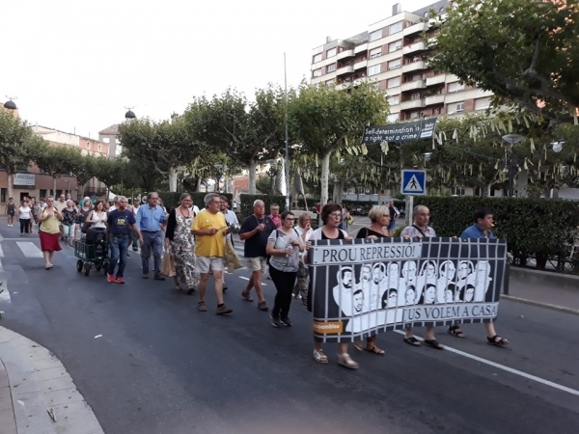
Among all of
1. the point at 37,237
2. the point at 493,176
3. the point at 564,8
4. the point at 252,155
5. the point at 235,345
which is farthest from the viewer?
the point at 493,176

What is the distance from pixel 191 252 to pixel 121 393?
471 cm

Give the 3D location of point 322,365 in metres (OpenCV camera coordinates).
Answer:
(0.36, 1.59, 5.24)

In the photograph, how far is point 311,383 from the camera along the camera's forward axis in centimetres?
473

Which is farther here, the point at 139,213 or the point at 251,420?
the point at 139,213

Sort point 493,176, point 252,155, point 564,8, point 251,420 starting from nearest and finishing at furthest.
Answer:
point 251,420 → point 564,8 → point 252,155 → point 493,176

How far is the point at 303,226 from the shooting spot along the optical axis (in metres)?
8.15

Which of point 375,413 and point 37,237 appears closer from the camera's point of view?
point 375,413

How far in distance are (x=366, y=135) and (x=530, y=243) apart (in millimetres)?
5713

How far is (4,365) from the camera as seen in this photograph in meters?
5.05

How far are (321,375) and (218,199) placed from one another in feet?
11.7

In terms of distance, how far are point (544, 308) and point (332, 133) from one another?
14.6m

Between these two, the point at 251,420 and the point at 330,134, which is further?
the point at 330,134

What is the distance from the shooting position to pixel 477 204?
43.5 feet

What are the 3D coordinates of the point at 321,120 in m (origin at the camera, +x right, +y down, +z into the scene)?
(1.43, -4.28, 21.55)

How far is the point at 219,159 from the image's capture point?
4066 centimetres

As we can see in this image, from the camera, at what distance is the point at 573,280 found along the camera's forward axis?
1028 centimetres

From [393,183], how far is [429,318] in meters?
46.6

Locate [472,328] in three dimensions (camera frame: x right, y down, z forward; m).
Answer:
(2.59, 1.58, 6.92)

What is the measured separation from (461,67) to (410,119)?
53581mm

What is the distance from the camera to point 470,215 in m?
13.5

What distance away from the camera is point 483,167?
35.7 meters

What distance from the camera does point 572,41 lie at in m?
9.12
